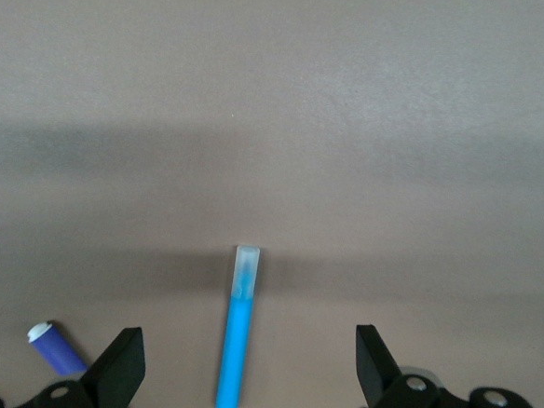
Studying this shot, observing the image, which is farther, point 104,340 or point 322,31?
point 104,340

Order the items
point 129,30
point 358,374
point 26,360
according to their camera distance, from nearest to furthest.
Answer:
point 358,374 → point 129,30 → point 26,360

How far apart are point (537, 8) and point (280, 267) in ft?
0.762

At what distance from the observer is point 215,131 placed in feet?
0.747

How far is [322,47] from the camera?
22.0cm

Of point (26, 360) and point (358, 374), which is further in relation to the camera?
point (26, 360)

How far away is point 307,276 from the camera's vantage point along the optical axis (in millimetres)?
252

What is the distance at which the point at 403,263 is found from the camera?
254 mm

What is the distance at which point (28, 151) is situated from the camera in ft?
0.736

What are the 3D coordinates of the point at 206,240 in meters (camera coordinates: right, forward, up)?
(-0.044, 0.243, -0.025)

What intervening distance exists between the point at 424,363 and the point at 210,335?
163 mm

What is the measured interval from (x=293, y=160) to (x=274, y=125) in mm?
26

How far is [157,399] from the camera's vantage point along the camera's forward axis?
267 mm

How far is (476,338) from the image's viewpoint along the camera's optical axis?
270 mm

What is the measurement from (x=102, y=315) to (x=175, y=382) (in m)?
0.073

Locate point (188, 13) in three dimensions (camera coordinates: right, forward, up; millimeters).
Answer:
(-49, 212, 113)

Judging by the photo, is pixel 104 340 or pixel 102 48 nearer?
pixel 102 48

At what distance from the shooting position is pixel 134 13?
0.691ft

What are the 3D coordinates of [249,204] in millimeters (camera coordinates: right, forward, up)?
(-15, 239, 0)

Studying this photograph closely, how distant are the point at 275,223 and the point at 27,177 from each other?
16.1 centimetres

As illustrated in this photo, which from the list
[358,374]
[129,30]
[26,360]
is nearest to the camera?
[358,374]

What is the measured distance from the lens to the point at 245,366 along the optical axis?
0.265 metres

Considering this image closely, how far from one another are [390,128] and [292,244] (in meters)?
0.100
